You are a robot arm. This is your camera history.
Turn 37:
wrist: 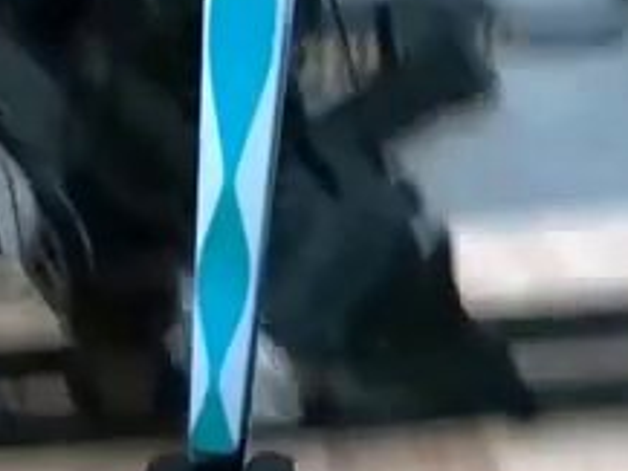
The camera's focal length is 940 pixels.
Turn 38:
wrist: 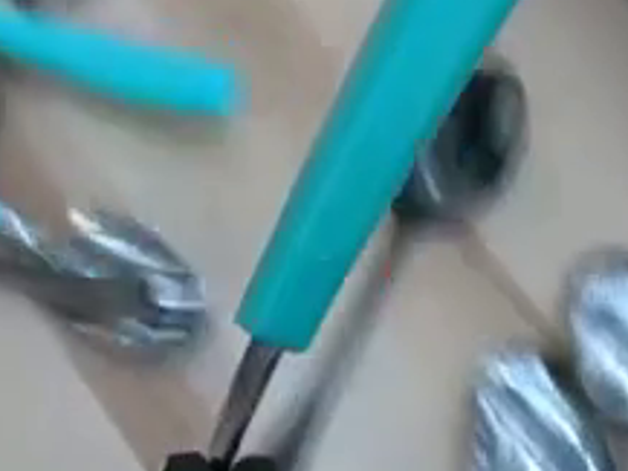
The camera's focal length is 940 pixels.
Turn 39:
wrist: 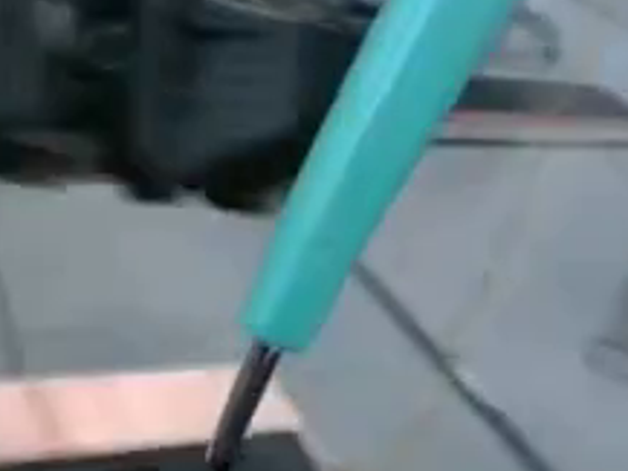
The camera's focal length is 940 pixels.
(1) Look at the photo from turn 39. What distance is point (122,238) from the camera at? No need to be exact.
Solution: 2.56 metres
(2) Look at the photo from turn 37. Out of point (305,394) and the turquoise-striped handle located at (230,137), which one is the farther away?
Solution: Point (305,394)
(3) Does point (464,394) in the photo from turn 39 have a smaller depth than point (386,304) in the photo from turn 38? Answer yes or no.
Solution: No
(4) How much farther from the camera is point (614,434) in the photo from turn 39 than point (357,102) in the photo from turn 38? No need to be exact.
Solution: 2.35 metres
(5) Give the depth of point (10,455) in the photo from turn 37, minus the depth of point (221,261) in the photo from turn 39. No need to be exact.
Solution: -2.16 metres
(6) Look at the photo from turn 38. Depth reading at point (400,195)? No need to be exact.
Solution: 0.32 metres
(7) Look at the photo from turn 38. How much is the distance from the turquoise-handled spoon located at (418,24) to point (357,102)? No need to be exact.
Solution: 0.01 metres
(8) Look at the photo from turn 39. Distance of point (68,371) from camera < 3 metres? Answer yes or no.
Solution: Yes
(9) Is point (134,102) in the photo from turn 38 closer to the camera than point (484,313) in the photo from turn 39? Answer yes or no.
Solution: Yes
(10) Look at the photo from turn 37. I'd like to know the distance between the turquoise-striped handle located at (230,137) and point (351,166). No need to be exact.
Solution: 0.23 metres
